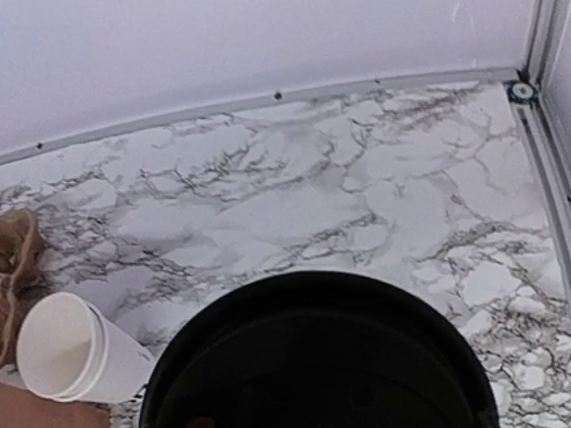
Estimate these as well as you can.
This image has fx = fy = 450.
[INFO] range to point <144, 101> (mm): 606
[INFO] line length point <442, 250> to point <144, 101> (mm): 443
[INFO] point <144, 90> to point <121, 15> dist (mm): 128
